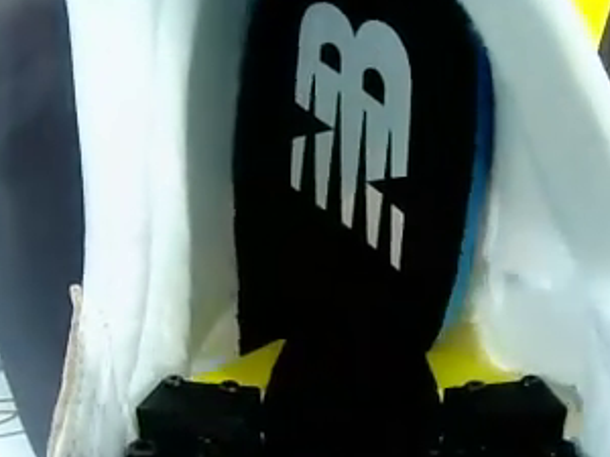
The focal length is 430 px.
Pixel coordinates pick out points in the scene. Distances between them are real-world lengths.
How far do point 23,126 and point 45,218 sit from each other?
0.208 ft

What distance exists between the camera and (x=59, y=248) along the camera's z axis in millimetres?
211

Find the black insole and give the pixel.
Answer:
[354,139]

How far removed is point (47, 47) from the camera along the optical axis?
20.7cm

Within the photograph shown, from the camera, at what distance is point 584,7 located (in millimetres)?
65

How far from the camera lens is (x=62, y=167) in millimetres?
203

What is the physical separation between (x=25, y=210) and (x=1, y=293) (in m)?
0.089

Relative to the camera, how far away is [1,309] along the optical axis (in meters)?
0.266

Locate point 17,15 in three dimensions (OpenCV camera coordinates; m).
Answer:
(-0.213, -0.143, 0.228)

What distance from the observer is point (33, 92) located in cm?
21.6

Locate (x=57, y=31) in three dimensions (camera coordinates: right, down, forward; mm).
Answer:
(-148, -109, 201)

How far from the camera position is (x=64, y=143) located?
0.201m

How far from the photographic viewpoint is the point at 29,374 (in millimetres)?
258
